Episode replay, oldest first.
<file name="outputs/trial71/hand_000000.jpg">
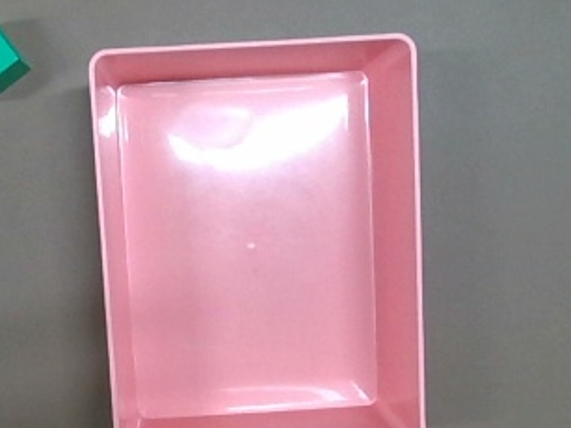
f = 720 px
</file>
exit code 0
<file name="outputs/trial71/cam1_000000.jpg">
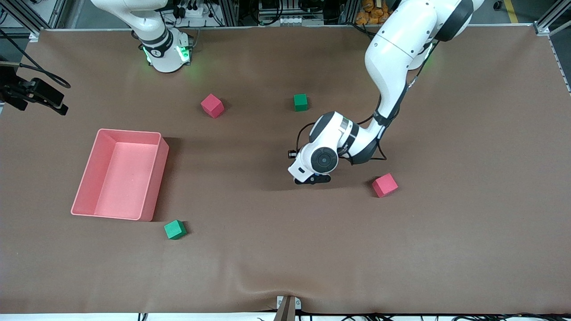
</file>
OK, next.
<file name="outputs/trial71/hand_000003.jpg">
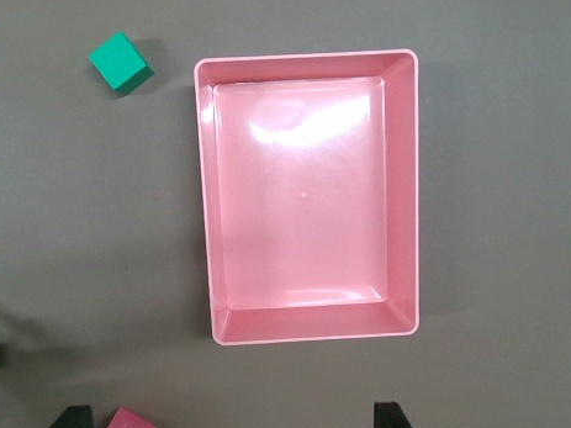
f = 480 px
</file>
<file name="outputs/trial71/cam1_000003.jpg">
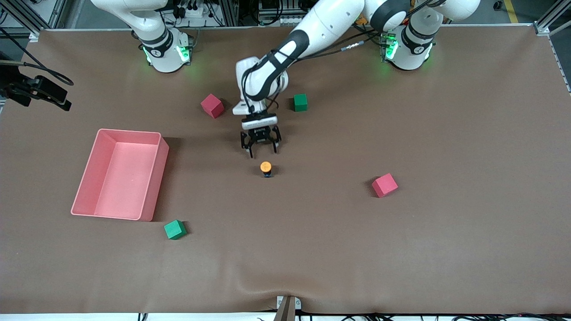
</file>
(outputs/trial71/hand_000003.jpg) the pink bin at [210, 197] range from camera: 0.579 m
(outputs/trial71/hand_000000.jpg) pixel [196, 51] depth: 0.536 m
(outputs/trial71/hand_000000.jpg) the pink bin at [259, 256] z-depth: 0.642 m
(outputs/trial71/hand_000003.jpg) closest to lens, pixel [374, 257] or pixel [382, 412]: pixel [382, 412]
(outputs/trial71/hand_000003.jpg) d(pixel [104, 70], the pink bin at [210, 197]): 0.191 m
